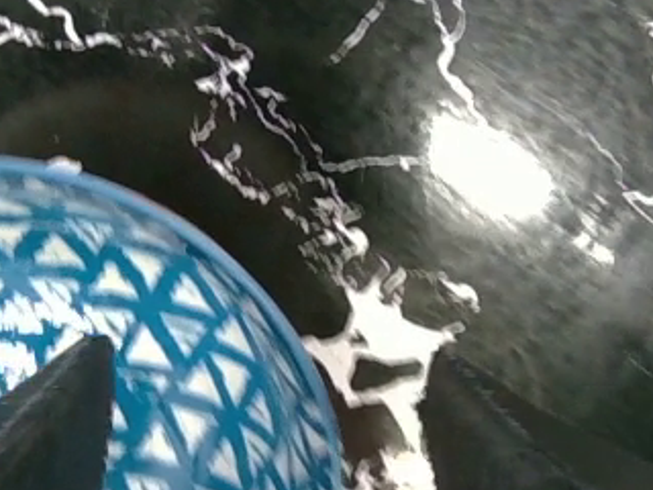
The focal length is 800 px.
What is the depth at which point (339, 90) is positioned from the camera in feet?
0.566

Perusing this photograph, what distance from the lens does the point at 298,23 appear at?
168mm

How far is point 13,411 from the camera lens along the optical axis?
0.350 ft

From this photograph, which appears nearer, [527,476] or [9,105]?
[527,476]

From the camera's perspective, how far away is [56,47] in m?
0.167

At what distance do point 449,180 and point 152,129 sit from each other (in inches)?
2.62

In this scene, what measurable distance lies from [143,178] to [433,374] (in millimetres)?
77

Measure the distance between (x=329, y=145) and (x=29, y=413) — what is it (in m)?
0.093

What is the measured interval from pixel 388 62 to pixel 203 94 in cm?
4.0

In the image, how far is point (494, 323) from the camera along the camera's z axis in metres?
0.190

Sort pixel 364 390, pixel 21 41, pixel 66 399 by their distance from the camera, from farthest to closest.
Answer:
pixel 364 390 > pixel 21 41 > pixel 66 399

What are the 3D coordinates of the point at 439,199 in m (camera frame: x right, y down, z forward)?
(0.025, -0.010, 0.181)

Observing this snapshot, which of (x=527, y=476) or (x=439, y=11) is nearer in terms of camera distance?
(x=527, y=476)

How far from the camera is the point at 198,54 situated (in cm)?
16.9

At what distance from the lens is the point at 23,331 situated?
0.575 feet

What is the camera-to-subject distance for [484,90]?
0.174m

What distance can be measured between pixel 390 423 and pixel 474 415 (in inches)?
3.33

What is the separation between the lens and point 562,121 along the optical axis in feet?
0.580

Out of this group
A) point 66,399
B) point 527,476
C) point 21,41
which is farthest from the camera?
point 21,41

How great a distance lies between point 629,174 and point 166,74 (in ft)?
0.340

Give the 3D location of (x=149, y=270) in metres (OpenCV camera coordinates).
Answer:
(-0.039, 0.006, 0.174)

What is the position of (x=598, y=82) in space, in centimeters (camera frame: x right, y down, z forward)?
(5.8, -3.4, 17.5)
